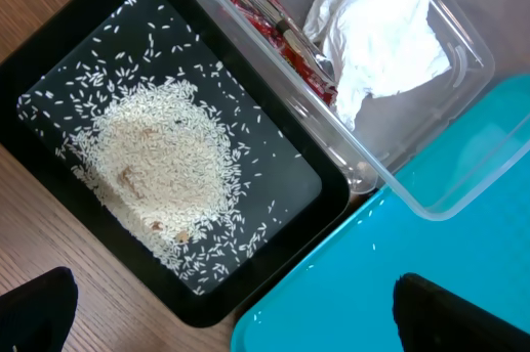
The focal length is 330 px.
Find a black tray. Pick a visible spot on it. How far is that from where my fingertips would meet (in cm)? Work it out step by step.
Where the fingertips would meet: at (233, 286), depth ≈ 9.5 cm
Black tray: at (34, 60), depth ≈ 27.2 cm
Forward = object depth − fingertip depth = 27.2 − 9.5 = 17.7 cm
Right of the fingertips ≈ -16.6 cm
Down from the fingertips ≈ -12.3 cm
Total distance = √(forward² + right² + down²) = √(17.7² + (-16.6)² + (-12.3)²) = 27.2 cm
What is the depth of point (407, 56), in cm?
30.2
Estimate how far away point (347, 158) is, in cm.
30.9
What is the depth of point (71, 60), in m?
0.290
